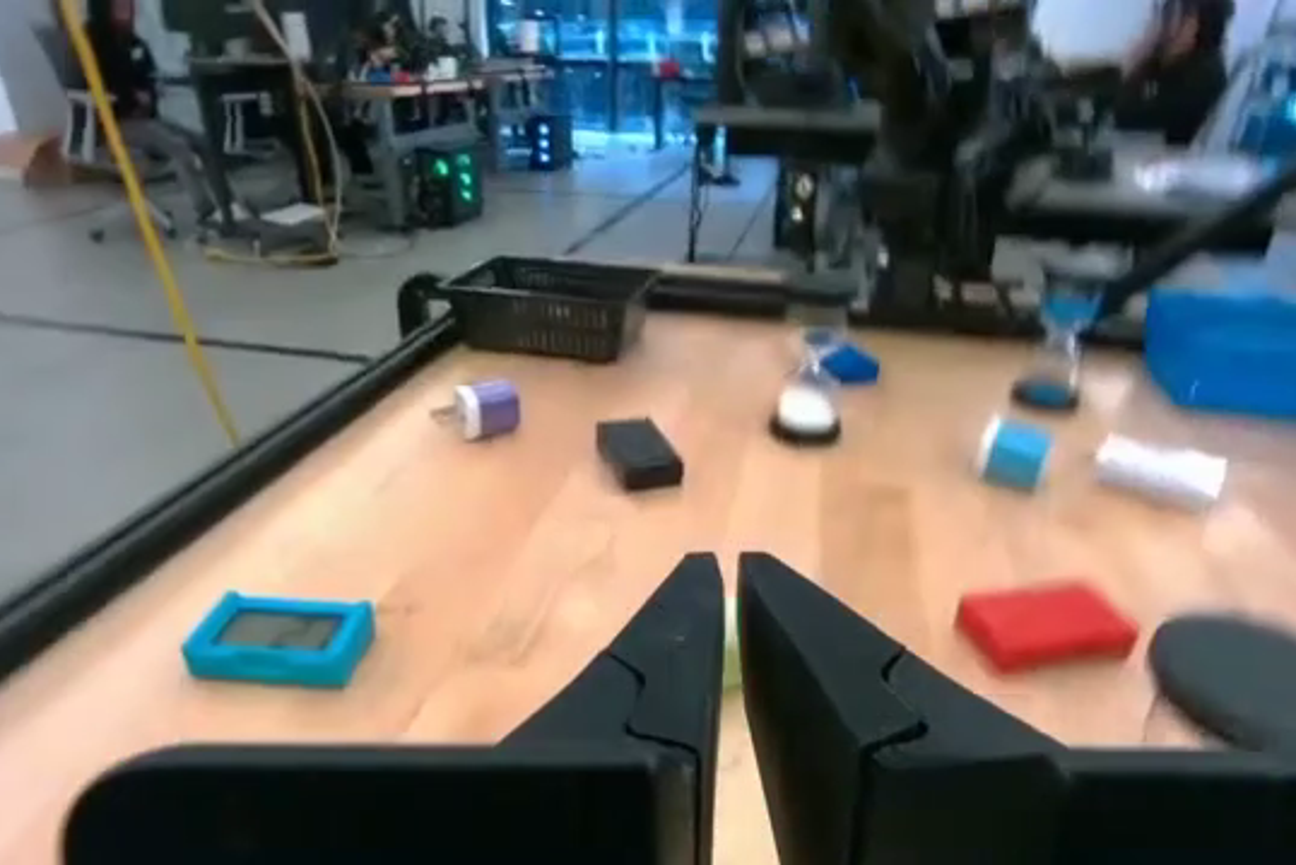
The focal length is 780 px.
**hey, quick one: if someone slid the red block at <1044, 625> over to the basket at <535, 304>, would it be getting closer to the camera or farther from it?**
Farther.

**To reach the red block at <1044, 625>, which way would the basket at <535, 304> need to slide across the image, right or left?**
Right.

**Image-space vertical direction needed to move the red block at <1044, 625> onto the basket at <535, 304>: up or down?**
Up.

